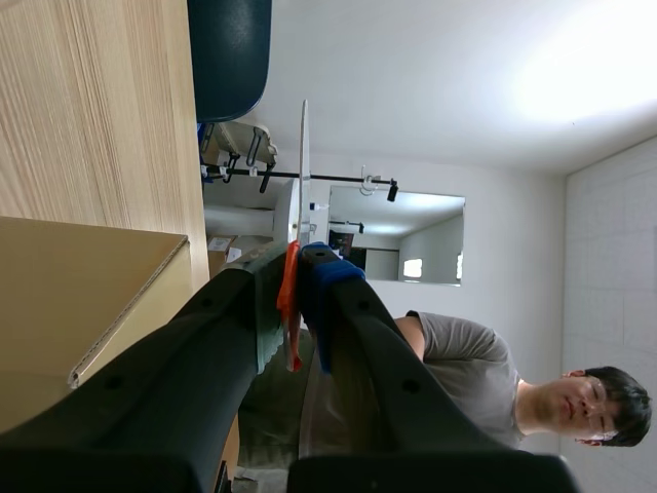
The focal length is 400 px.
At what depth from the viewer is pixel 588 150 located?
2126 mm

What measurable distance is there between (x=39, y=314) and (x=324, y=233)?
2.479 m

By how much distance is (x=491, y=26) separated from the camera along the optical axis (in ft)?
4.286

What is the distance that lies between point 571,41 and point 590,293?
146.7 cm

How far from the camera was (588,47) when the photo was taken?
53.22 inches

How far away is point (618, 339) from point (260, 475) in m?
1.928

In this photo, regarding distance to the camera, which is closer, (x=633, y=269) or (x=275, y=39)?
(x=275, y=39)

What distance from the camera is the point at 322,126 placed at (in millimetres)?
2176

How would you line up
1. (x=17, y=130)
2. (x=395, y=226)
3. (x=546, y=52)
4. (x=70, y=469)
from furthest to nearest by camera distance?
(x=395, y=226), (x=546, y=52), (x=17, y=130), (x=70, y=469)

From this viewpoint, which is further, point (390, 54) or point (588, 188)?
point (588, 188)

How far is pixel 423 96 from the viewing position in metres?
1.773

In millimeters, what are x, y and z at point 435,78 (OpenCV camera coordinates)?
(412, -675, 1629)

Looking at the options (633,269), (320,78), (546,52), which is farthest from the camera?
(633,269)

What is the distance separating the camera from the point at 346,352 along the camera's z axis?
8.7 cm

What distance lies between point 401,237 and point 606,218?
1239 mm

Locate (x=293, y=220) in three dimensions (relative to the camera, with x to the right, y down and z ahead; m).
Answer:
(-0.233, -0.133, 2.256)

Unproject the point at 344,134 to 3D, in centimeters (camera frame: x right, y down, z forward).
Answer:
(5.4, -61.5, 224.4)

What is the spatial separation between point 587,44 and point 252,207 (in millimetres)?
1837

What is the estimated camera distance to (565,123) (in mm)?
1874

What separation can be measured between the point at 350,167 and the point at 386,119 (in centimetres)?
58.1

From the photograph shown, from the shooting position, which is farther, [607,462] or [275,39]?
[607,462]

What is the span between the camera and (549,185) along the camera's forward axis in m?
2.518

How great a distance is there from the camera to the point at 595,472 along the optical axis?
2.093 meters
